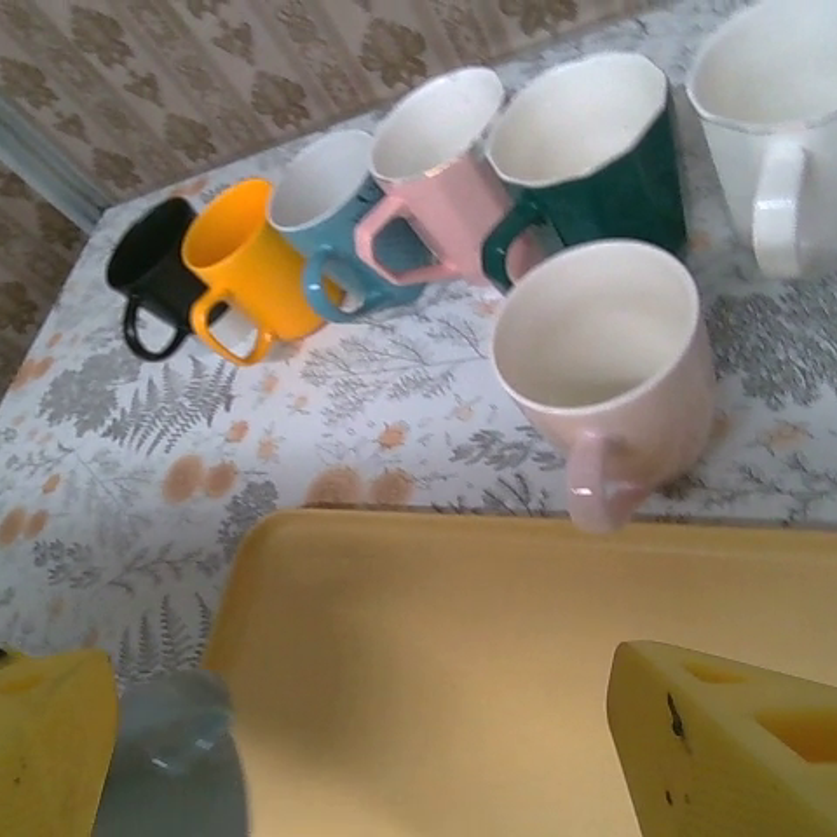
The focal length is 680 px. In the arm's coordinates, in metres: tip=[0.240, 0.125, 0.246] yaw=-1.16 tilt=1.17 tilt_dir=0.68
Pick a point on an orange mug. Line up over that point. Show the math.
Orange mug: pixel (246, 262)
Spot straight below the gripper: (689, 831)
Error right in the image ≈ -0.162 m
Error up in the image ≈ 0.328 m
Image right, in the arm's axes = (cos(yaw), sin(yaw)) = (cos(-1.16), sin(-1.16)) = (0.399, -0.917)
Image up, in the arm's axes = (-sin(yaw), cos(yaw)) = (0.917, 0.399)
Move = error right × image right + error up × image up = -0.162 × (0.399, -0.917) + 0.328 × (0.917, 0.399) = (0.236, 0.279) m
Goal = tip + move = (0.240, 0.125) + (0.236, 0.279) = (0.476, 0.404) m
Distance to move = √(0.236² + 0.279²) = 0.365 m
Lined up already (within 0.02 m)? 0.365 ≥ 0.02, so no
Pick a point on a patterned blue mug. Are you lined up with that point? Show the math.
Patterned blue mug: pixel (326, 190)
Spot straight below the gripper: (689, 831)
Error right in the image ≈ -0.104 m
Error up in the image ≈ 0.370 m
Image right, in the arm's axes = (cos(yaw), sin(yaw)) = (cos(-1.16), sin(-1.16)) = (0.399, -0.917)
Image up, in the arm's axes = (-sin(yaw), cos(yaw)) = (0.917, 0.399)
Move = error right × image right + error up × image up = -0.104 × (0.399, -0.917) + 0.370 × (0.917, 0.399) = (0.298, 0.243) m
Goal = tip + move = (0.240, 0.125) + (0.298, 0.243) = (0.538, 0.368) m
Distance to move = √(0.298² + 0.243²) = 0.385 m
Lined up (within 0.02 m)? 0.385 ≥ 0.02, so no
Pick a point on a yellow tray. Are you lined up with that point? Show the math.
Yellow tray: pixel (412, 661)
Spot straight below the gripper: (689, 831)
Error right in the image ≈ -0.107 m
Error up in the image ≈ 0.082 m
Image right, in the arm's axes = (cos(yaw), sin(yaw)) = (cos(-1.16), sin(-1.16)) = (0.399, -0.917)
Image up, in the arm's axes = (-sin(yaw), cos(yaw)) = (0.917, 0.399)
Move = error right × image right + error up × image up = -0.107 × (0.399, -0.917) + 0.082 × (0.917, 0.399) = (0.033, 0.131) m
Goal = tip + move = (0.240, 0.125) + (0.033, 0.131) = (0.273, 0.256) m
Distance to move = √(0.033² + 0.131²) = 0.135 m
Lined up (within 0.02 m)? 0.135 ≥ 0.02, so no
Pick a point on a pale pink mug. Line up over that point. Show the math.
Pale pink mug: pixel (602, 356)
Spot straight below the gripper: (689, 831)
Error right in the image ≈ 0.026 m, after correcting for the viewing angle (in raw pixels, the point is left of the landing spot)
Error up in the image ≈ 0.183 m
Image right, in the arm's axes = (cos(yaw), sin(yaw)) = (cos(-1.16), sin(-1.16)) = (0.399, -0.917)
Image up, in the arm's axes = (-sin(yaw), cos(yaw)) = (0.917, 0.399)
Move = error right × image right + error up × image up = 0.026 × (0.399, -0.917) + 0.183 × (0.917, 0.399) = (0.178, 0.049) m
Goal = tip + move = (0.240, 0.125) + (0.178, 0.049) = (0.418, 0.174) m
Distance to move = √(0.178² + 0.049²) = 0.185 m
Lined up already (within 0.02 m)? 0.185 ≥ 0.02, so no
